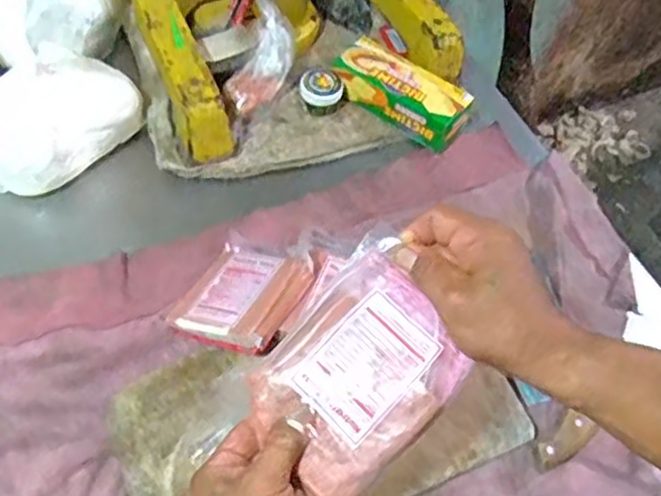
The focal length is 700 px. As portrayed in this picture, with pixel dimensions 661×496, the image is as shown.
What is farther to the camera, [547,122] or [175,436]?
[547,122]

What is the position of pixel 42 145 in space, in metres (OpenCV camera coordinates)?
(-0.290, -0.104, 0.701)

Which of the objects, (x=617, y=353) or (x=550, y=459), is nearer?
(x=617, y=353)

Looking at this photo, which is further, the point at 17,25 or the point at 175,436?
the point at 17,25

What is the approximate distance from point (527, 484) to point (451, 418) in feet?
0.297

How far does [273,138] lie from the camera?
2.623ft

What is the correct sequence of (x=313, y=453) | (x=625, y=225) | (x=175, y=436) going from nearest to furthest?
(x=313, y=453), (x=175, y=436), (x=625, y=225)

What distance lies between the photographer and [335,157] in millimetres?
801

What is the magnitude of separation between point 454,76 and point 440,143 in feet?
0.350

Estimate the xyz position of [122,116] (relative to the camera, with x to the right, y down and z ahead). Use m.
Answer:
(-0.217, -0.137, 0.727)

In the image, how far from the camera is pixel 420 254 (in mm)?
455

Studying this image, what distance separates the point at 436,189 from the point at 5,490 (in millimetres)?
513

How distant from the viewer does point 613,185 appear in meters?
1.845

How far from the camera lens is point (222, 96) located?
29.97 inches

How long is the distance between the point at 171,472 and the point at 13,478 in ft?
0.428

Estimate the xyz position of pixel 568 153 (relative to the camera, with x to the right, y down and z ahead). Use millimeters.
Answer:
(676, -268, 1980)

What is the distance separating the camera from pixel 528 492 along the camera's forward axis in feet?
2.001

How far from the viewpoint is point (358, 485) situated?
17.18 inches

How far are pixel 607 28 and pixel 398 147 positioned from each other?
1.184m

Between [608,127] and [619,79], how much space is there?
136 millimetres

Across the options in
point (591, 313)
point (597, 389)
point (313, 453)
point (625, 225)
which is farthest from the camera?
point (625, 225)

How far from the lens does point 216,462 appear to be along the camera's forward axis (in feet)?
1.477

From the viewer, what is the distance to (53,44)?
63.9 cm
